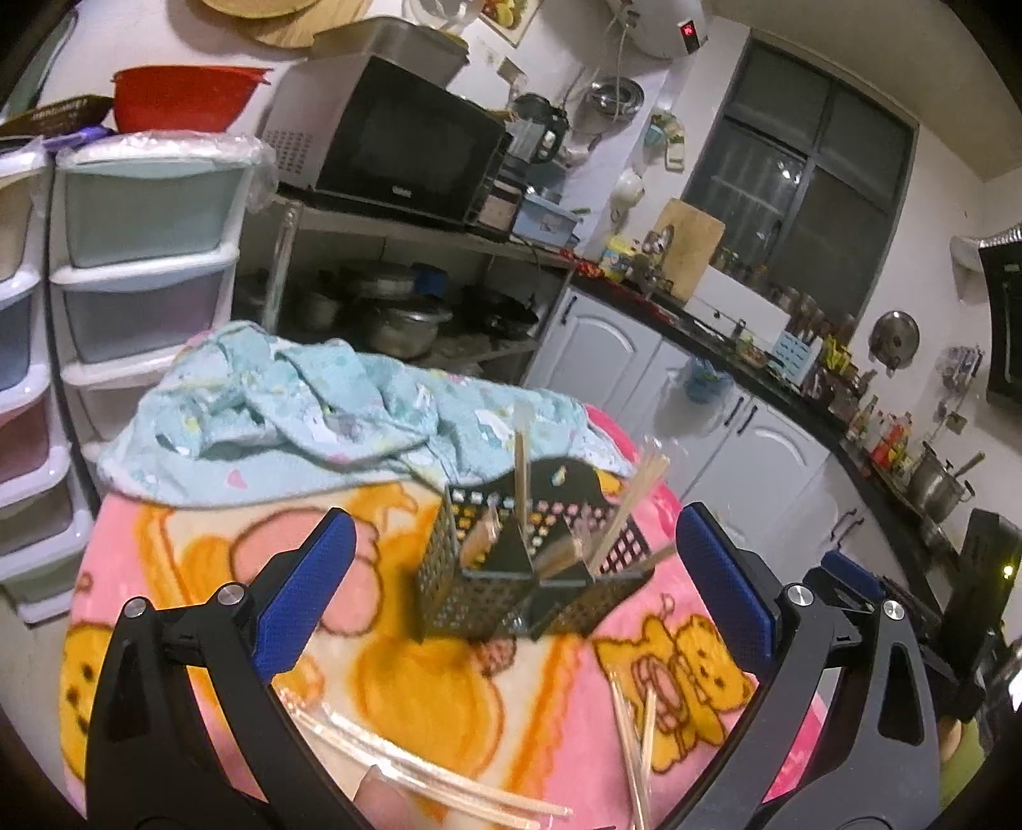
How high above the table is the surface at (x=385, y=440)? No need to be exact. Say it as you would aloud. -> Thirty-three millimetres.
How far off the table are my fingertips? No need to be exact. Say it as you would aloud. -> Two hundred twenty-three millimetres.
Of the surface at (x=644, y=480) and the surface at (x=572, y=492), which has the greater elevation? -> The surface at (x=644, y=480).
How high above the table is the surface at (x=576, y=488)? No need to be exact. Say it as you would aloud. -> One hundred twenty-nine millimetres.
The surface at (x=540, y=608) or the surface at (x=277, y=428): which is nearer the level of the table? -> The surface at (x=277, y=428).
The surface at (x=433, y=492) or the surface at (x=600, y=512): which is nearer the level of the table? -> The surface at (x=433, y=492).
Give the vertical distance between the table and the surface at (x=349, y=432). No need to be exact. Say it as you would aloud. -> Twenty-three millimetres.
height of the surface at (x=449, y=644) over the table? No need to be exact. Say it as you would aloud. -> Zero millimetres.
